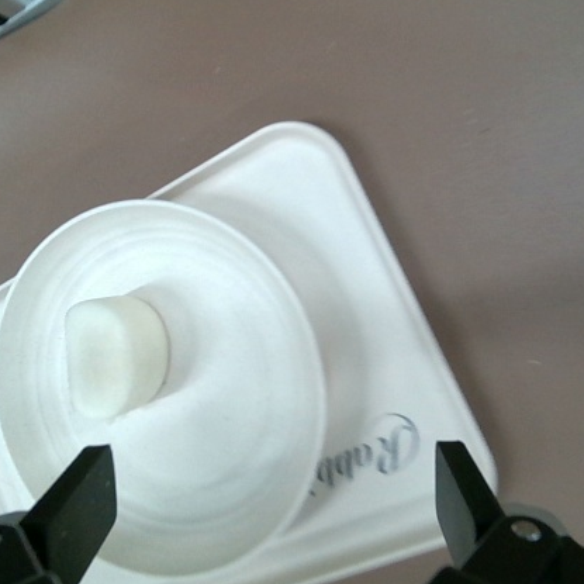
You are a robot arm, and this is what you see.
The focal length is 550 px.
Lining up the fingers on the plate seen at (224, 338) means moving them 3.4cm to the left and 0.0cm up.
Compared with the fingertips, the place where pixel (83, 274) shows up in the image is higher.
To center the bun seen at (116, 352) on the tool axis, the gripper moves 8.2cm to the left and 0.1cm up.
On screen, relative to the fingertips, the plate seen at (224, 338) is higher.
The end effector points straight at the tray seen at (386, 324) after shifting 4.8cm to the right and 1.4cm up.
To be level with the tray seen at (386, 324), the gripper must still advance 10.3cm.
